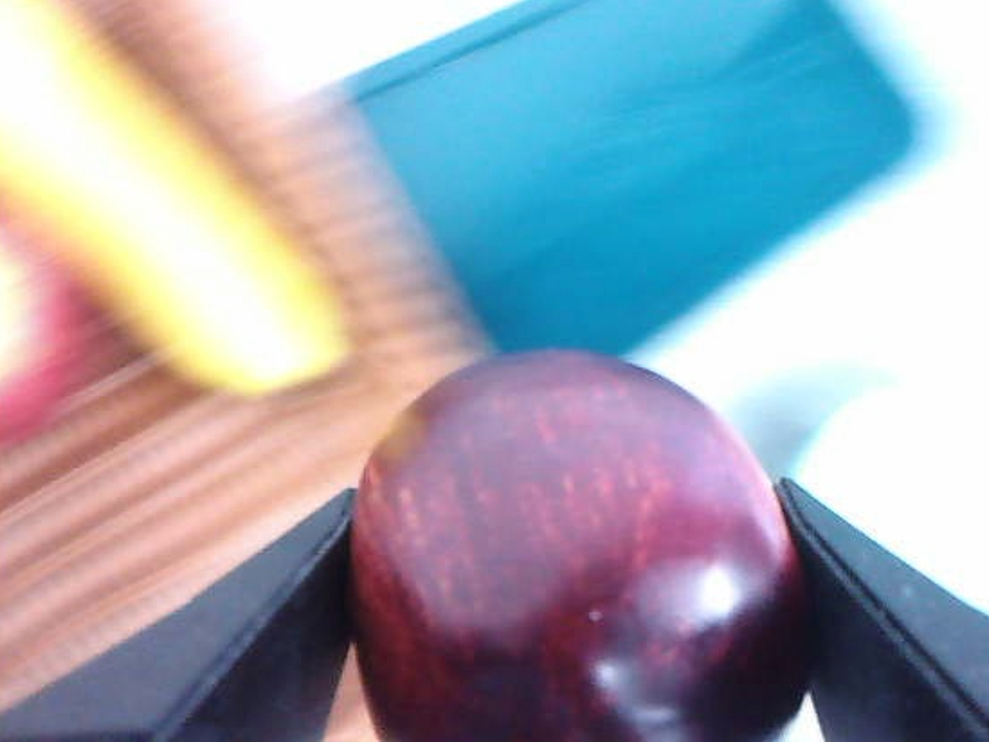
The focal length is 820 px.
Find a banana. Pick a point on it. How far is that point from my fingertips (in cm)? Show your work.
Where the fingertips would meet: pixel (580, 507), depth ~ 12.3 cm
Banana: pixel (98, 157), depth ~ 26.8 cm
Forward = object depth - fingertip depth = 26.8 - 12.3 = 14.5 cm
Right of the fingertips ~ -15.6 cm
Down from the fingertips ~ -8.0 cm
Straight-line distance = sqrt(forward**2 + right**2 + down**2) = sqrt(14.5**2 + (-15.6)**2 + (-8.0)**2) = 22.8 cm
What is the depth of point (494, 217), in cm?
34.4
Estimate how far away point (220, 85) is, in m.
0.270
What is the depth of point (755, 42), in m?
0.402
